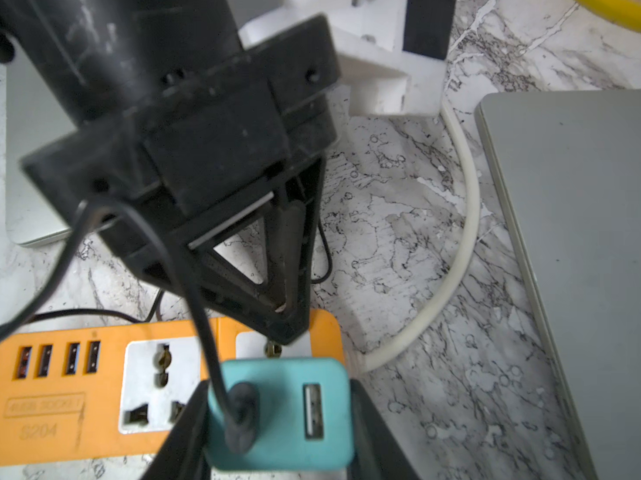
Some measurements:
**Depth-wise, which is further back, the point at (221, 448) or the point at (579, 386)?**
the point at (579, 386)

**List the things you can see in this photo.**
A black gripper, a teal plug-like cube, an orange power strip, black cables, a thick white cable, flat grey panels and part of a yellow object are in view.

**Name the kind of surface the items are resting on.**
They are on a white and grey marble-patterned surface.

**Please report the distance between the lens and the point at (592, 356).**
~6.8 inches

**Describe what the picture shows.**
A dark robotic gripper holds a teal cube with a black cable plugged into it, above an orange power strip, with flat grey objects on either side.

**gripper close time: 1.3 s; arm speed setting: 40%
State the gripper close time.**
1.3 s

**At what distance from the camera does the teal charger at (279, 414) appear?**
~3.1 inches

